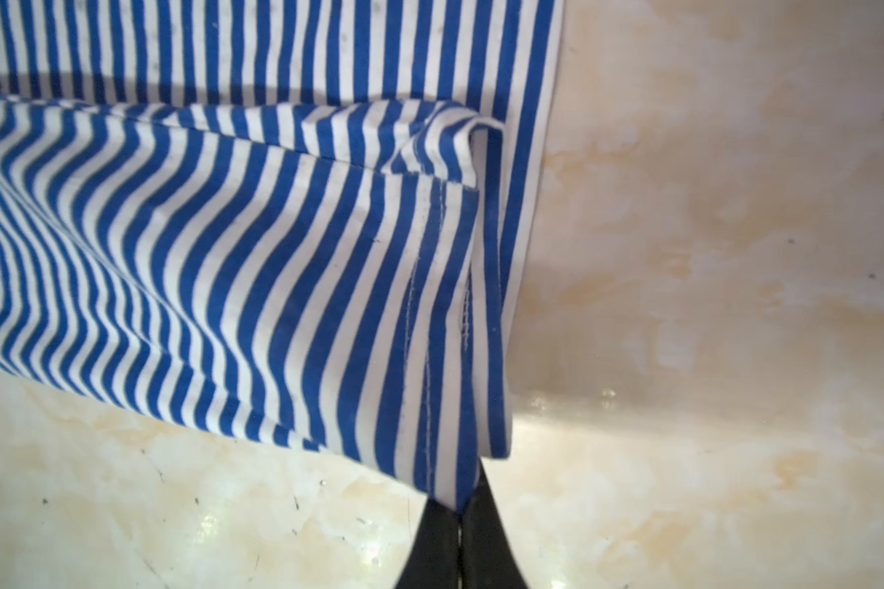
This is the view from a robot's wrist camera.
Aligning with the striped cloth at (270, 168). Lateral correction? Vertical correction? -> 2.3 inches left and 2.8 inches up
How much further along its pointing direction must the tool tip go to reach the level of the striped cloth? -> about 1.9 inches
